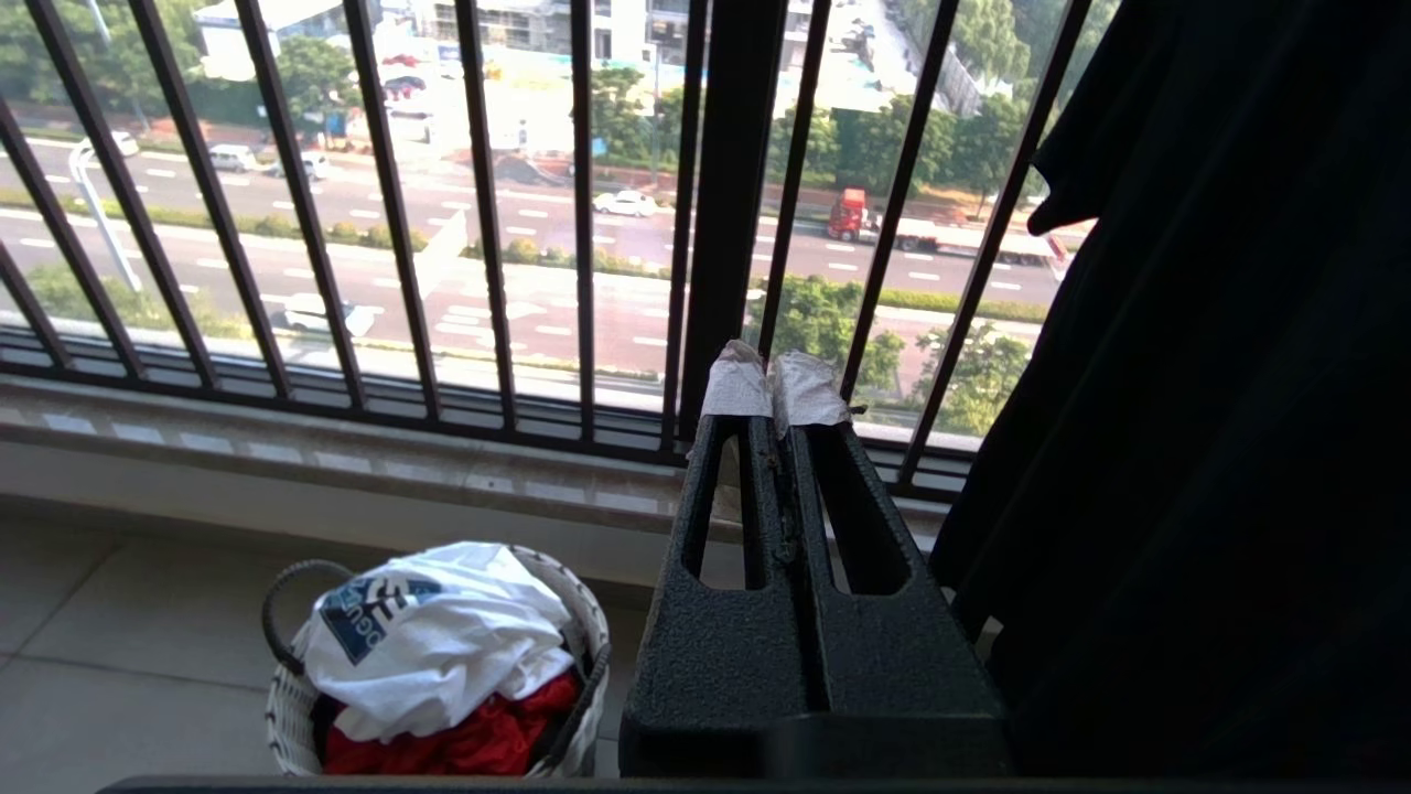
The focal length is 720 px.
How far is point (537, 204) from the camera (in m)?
0.944
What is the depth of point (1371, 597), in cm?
34.4
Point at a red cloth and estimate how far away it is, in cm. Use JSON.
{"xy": [463, 746], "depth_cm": 75.1}
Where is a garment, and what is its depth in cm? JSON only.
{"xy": [440, 641], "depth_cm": 76.6}
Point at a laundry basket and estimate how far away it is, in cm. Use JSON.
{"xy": [289, 717], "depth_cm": 81.3}
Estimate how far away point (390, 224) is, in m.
0.958
